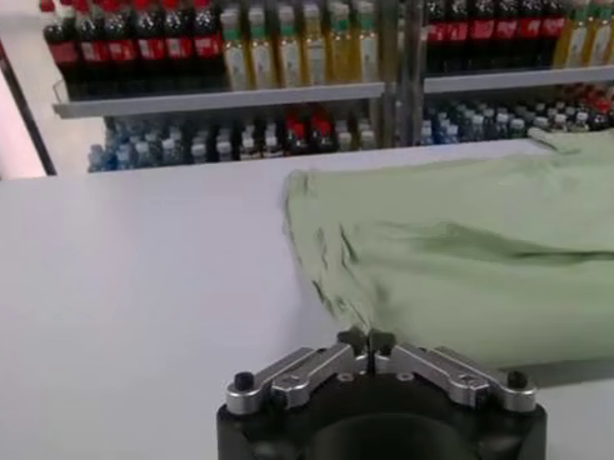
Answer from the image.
Distance from the surface at (51, 136) to the shirt @ (528, 251)? Approximately 73.1in.
In this picture, how far from the camera is the surface at (45, 318)? Approximately 11.9in.
Find the depth of the surface at (51, 136). Approximately 67.0in.
Estimate depth: the surface at (104, 268). Approximately 13.8in.
distance from camera to the surface at (200, 215)? Approximately 16.2in.
Can you estimate how far the surface at (352, 63) is from the surface at (104, 268)? Approximately 38.3in.
What's the z-distance of the shirt @ (528, 251) from the camera? Approximately 12.2in.
